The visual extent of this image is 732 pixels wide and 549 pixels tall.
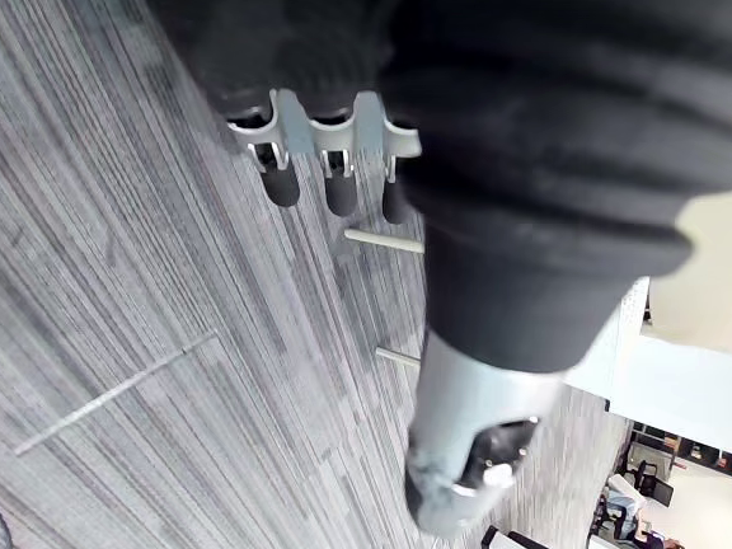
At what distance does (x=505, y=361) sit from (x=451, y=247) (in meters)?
0.020

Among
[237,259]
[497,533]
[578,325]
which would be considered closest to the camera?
[578,325]

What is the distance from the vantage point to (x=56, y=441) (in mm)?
544

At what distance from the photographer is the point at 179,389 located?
66.0 cm

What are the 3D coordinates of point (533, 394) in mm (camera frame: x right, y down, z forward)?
(28, 20, 61)

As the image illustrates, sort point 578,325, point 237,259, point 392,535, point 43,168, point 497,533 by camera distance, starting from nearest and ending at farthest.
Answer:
point 578,325 < point 43,168 < point 237,259 < point 392,535 < point 497,533

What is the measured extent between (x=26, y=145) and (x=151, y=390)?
37.8 centimetres

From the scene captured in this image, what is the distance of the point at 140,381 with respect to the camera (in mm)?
614

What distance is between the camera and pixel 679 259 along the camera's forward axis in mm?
60

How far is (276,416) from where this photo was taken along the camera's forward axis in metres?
0.817

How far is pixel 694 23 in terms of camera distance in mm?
66

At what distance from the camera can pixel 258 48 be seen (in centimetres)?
6.8

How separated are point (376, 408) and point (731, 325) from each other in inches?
33.38

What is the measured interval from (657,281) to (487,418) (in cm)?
96.3

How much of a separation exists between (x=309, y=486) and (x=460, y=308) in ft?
3.343

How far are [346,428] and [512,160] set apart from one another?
1021 millimetres

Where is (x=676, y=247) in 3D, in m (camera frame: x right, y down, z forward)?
(0.049, -0.004, 0.059)

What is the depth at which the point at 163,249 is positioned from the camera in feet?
1.991

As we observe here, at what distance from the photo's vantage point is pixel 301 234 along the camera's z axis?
78.4 centimetres

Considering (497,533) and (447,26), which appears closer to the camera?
(447,26)

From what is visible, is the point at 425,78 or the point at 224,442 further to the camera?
the point at 224,442

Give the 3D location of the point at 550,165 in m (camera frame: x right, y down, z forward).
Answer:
(0.037, -0.022, 0.077)
